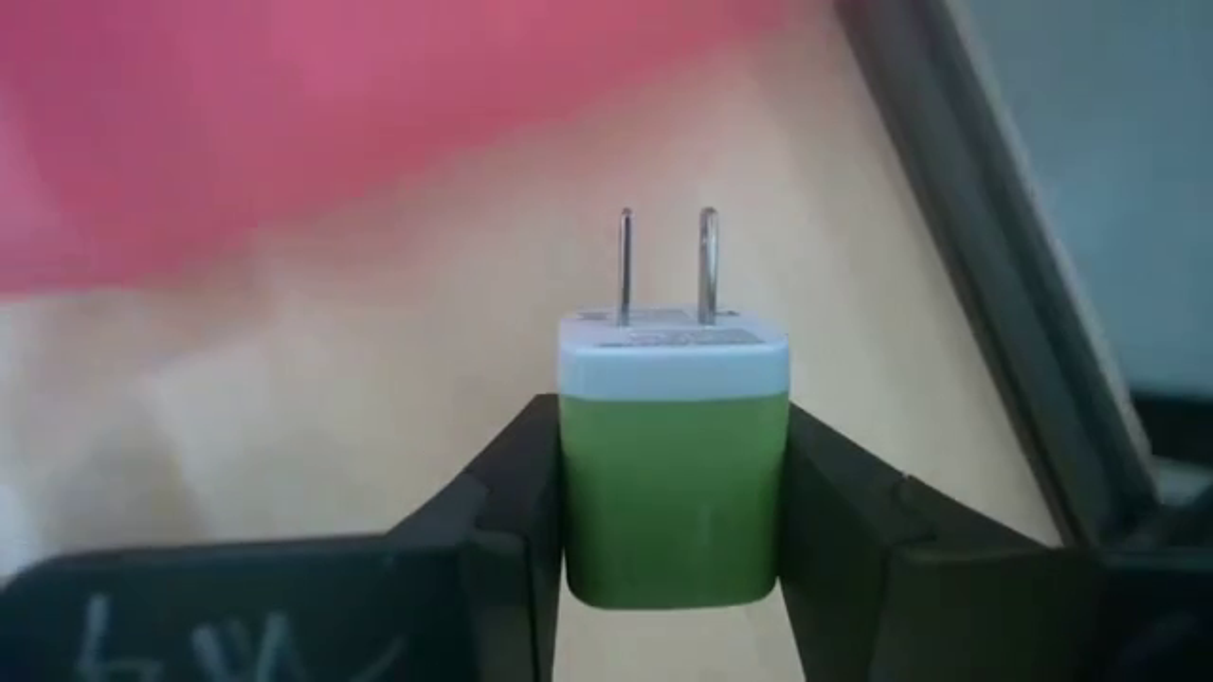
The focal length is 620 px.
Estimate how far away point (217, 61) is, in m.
0.19
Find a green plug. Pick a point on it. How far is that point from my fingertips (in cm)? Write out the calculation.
Where the fingertips would meet: at (665, 440), depth ≈ 10.9 cm
Green plug: at (668, 466), depth ≈ 8.5 cm
Ahead = object depth - fingertip depth = 8.5 - 10.9 = -2.4 cm
Right of the fingertips ≈ -0.2 cm
Down from the fingertips ≈ 0.0 cm
Straight-line distance = √(ahead² + right² + down²) = √((-2.4)² + (-0.2)² + 0.0²) = 2.4 cm
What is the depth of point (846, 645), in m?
0.07
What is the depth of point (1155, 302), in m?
0.19
